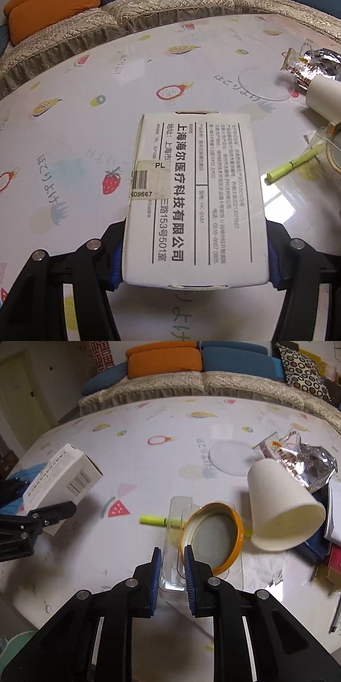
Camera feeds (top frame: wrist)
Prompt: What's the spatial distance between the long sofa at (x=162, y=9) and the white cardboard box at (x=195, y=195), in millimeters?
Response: 1140 millimeters

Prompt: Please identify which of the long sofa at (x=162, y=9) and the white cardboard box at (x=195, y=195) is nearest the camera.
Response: the white cardboard box

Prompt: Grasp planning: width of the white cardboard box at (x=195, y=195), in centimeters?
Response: 6 centimeters

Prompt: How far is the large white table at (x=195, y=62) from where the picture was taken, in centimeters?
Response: 33 centimeters

